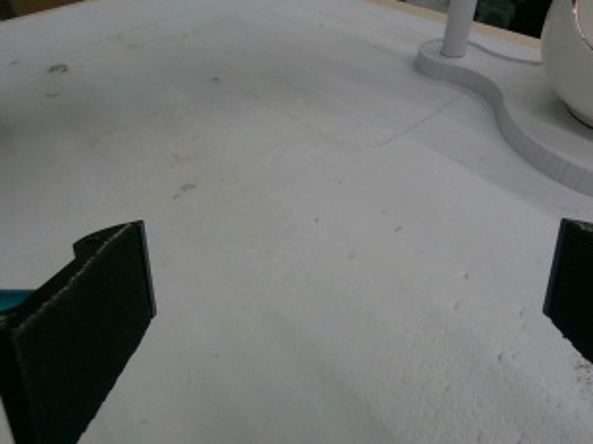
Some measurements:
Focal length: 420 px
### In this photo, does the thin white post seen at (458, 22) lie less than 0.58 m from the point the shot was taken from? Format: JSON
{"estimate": true}

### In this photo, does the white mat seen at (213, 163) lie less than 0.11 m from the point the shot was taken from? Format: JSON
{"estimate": false}

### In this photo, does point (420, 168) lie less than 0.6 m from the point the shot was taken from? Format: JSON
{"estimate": true}

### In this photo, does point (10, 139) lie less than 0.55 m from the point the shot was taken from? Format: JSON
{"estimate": true}

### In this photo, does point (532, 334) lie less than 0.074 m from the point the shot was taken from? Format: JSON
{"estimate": false}

